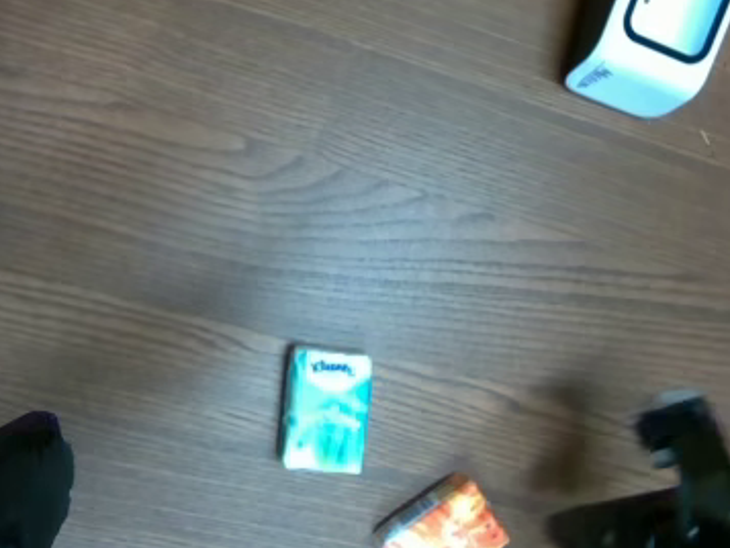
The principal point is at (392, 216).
[request] What are the coordinates, in millimeters, of the teal packet in a camera-centered frame with axes x right, y down, z forward?
[reply] [-40, 115, 419]
